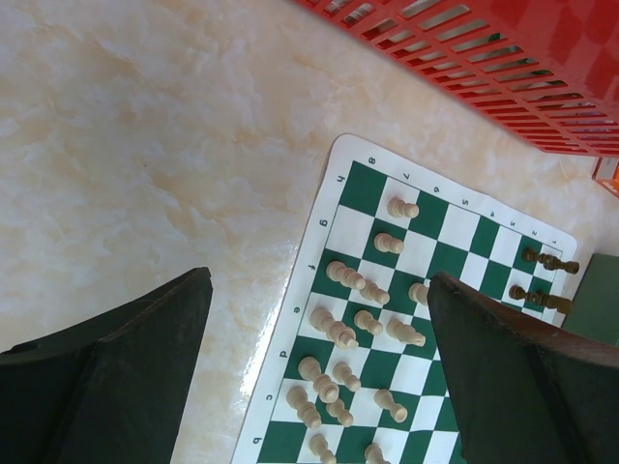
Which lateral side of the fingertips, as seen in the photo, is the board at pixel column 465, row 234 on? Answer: right
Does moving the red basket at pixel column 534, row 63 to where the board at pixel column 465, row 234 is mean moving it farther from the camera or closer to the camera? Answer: farther
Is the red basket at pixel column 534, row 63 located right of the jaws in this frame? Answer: yes
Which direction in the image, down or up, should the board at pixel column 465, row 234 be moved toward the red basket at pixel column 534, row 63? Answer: up
